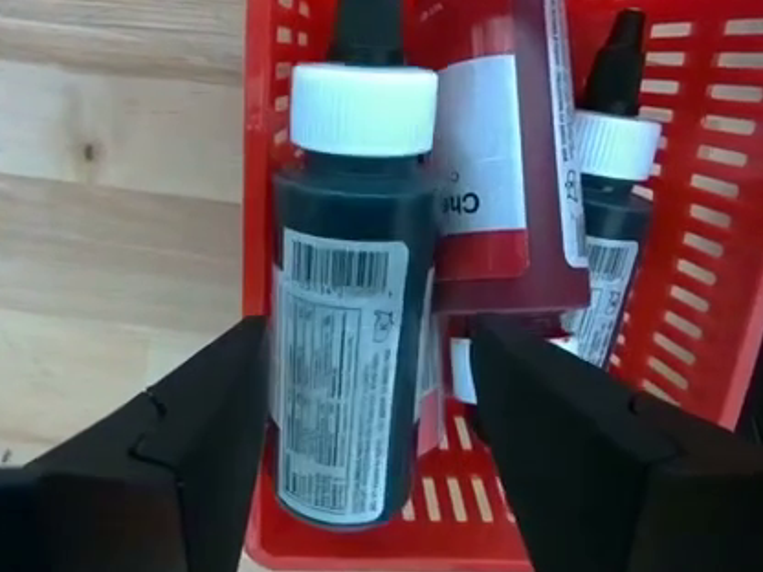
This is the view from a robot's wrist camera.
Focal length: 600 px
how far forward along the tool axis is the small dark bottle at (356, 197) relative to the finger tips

Approx. 0.006 m

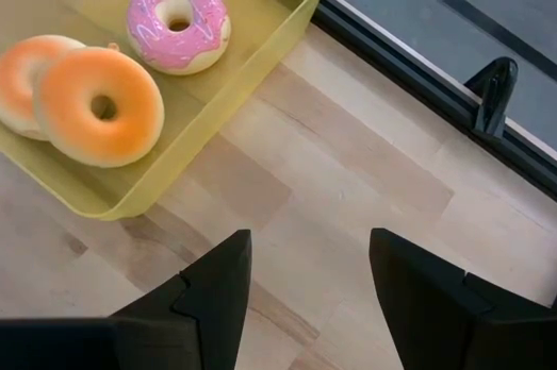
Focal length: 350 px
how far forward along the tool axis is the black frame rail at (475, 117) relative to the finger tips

Approx. 0.210 m

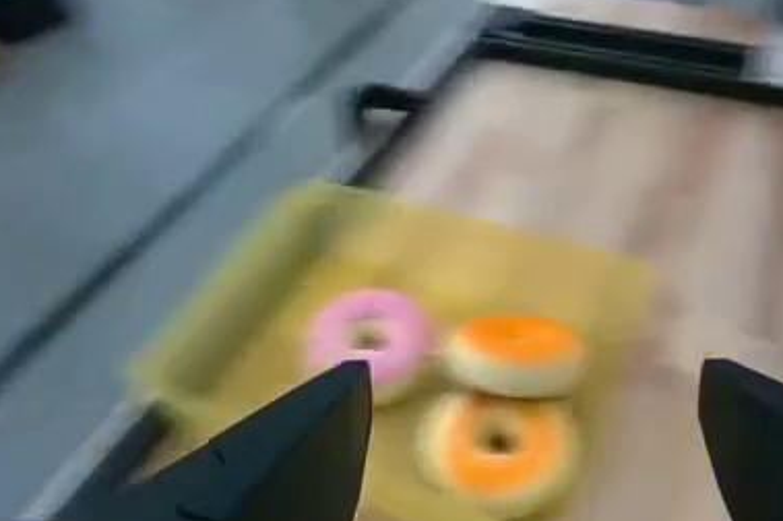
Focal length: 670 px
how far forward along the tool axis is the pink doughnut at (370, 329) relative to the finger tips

Approx. 0.298 m

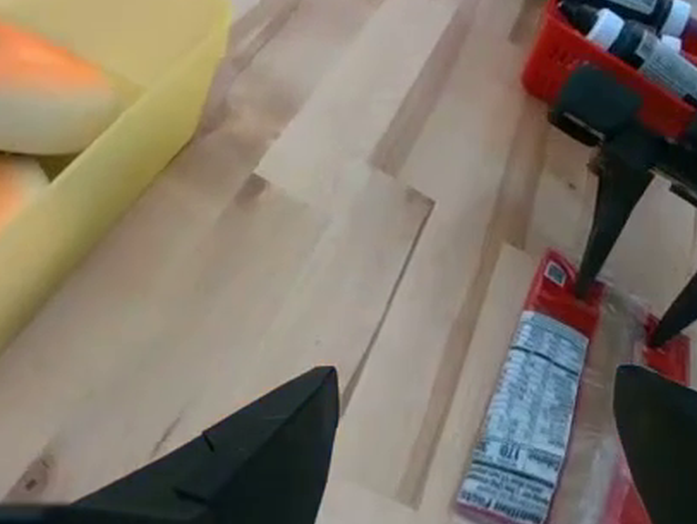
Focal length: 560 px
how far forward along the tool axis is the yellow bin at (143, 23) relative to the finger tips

Approx. 0.165 m

